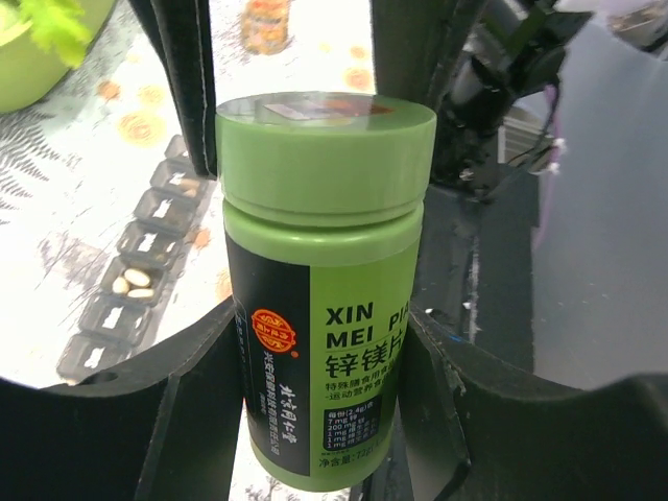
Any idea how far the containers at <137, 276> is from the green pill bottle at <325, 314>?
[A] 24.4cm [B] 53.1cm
[A]
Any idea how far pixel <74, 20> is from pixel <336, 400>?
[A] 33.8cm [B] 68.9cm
[A]
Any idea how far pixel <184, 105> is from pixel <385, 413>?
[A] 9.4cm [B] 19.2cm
[A]
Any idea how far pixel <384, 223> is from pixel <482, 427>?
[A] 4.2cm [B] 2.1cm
[A]
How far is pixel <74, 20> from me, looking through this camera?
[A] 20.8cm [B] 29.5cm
[B]
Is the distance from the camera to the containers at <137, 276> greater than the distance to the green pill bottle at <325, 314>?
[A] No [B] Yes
[B]
